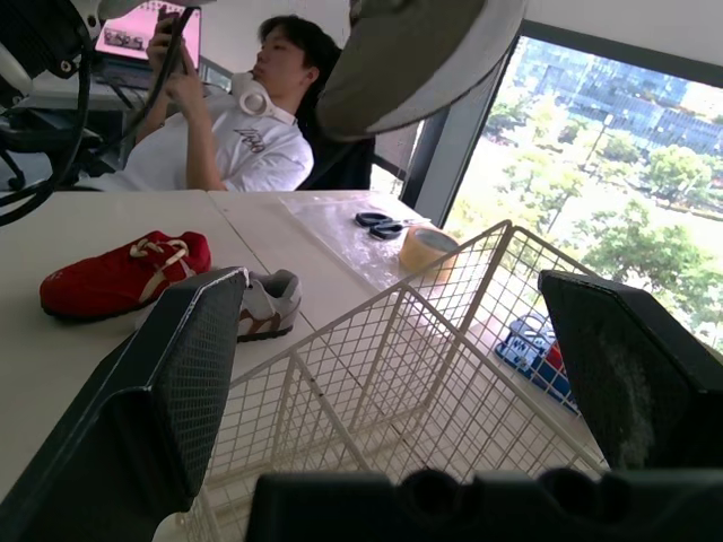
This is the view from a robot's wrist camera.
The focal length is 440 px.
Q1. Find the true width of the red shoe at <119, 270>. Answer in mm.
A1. It's about 65 mm across.

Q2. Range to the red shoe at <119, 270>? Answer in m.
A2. It's 0.432 m away.

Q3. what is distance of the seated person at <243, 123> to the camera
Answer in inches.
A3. Looks like 40.4 in.

